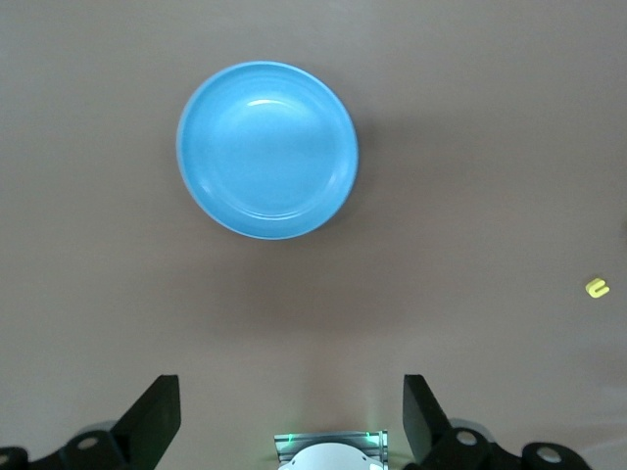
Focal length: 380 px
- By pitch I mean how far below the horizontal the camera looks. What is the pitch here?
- 66°
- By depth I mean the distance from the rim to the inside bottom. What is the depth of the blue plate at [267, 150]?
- 0.8 in
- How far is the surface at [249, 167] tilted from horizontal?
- 2°
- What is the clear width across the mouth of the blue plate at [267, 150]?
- 7.4 in
